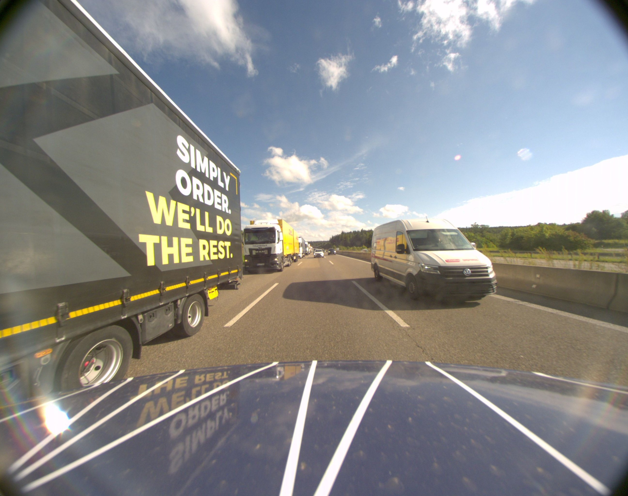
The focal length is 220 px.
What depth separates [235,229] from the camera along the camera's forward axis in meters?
6.14

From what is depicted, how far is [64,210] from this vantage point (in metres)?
1.95

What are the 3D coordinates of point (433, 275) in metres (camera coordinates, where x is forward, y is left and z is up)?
(6.69, -3.57, -0.74)

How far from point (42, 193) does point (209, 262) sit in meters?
2.91

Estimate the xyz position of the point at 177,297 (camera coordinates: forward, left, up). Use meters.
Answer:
(3.66, 2.28, -0.77)

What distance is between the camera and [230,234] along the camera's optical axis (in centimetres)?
573

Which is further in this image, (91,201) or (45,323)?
(91,201)

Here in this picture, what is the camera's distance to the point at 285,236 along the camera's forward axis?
59.4 feet

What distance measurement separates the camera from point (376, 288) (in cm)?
910

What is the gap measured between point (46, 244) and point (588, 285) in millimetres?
9671

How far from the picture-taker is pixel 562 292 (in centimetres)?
595

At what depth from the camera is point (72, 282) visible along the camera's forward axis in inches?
79.2

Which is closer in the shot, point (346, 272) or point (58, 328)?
point (58, 328)

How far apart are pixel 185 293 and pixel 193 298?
24 cm

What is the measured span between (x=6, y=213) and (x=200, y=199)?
273 cm

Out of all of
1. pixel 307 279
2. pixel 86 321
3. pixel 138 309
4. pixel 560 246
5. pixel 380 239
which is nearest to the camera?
pixel 86 321

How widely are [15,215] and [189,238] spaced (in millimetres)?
2310

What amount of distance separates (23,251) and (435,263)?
25.7 feet

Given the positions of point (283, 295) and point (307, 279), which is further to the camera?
point (307, 279)

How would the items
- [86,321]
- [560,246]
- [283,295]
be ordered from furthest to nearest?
[560,246] → [283,295] → [86,321]

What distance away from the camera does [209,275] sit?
4547 mm

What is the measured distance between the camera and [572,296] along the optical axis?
5691 millimetres

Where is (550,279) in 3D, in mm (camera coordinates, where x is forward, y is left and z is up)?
(6292, -6718, -816)
